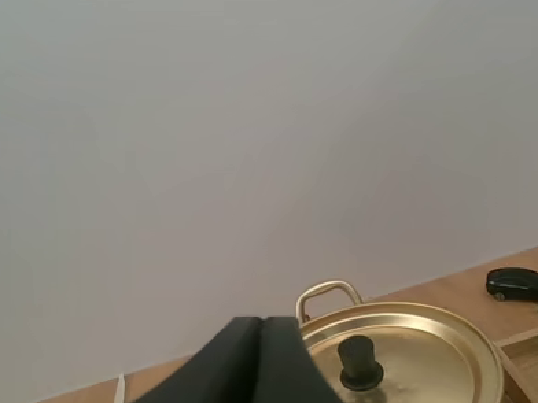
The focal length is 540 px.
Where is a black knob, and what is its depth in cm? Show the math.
Pixel: (361, 372)
Edge pixels: (358, 335), (363, 390)
Size in the image = sqrt((363 - 358)**2 + (390 - 335)**2) = 55 px
Physical size ~ 3.3 cm
Depth = focal length * physical size / size in the image = 540 * 3.3 / 55 = 32.4 cm
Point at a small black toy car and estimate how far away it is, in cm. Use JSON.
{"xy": [505, 283], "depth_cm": 49.7}
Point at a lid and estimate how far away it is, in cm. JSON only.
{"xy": [413, 368], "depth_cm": 34.2}
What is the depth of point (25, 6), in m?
0.408
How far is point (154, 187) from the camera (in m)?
0.479
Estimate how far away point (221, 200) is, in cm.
49.6
